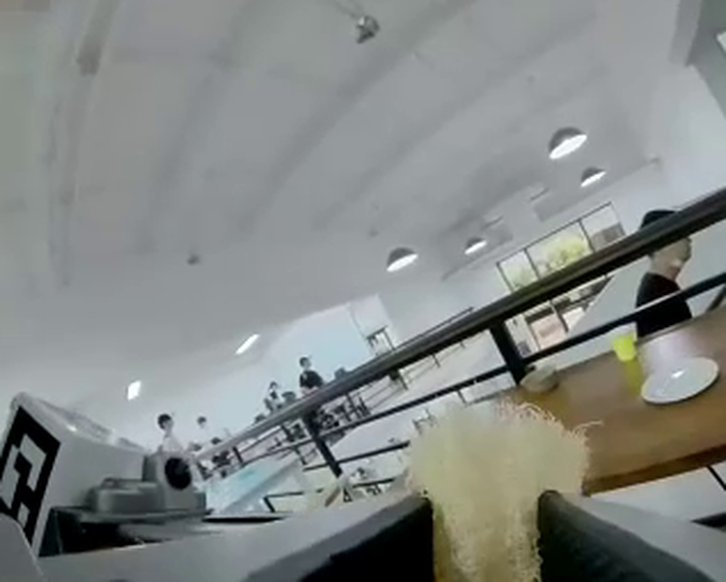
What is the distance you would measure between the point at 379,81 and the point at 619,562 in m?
4.410

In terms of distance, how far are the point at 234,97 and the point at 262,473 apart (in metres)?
3.249

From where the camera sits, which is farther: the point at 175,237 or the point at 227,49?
the point at 175,237

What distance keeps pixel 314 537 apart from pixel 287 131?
14.480ft

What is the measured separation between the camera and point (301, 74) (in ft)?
10.974

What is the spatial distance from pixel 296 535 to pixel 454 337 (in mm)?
1329

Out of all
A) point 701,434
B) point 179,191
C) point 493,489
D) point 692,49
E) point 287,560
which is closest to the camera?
point 287,560

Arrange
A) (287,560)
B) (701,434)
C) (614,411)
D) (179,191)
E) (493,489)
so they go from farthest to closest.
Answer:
(179,191), (614,411), (701,434), (493,489), (287,560)

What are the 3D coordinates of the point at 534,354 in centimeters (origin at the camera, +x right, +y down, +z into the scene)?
(62.5, 23.3, 115.4)

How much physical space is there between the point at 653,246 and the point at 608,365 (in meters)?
0.418

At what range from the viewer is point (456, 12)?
10.083 feet

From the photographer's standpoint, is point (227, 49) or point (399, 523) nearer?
point (399, 523)

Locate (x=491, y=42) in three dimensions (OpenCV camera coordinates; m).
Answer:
(1.266, -2.938, 3.421)

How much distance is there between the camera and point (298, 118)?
3.853 meters

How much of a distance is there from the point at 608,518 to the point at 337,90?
4.293 metres

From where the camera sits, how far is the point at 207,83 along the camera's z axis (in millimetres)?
3036

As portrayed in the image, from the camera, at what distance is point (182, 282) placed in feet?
15.830

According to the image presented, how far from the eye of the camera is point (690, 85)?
2.290 meters

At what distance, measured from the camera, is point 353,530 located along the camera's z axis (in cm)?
7.5

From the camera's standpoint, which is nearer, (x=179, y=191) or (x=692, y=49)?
(x=692, y=49)

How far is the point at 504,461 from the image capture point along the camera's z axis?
0.278 feet

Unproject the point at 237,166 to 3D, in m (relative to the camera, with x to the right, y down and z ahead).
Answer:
(-1.502, -1.432, 4.121)

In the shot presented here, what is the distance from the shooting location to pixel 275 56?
3063 millimetres
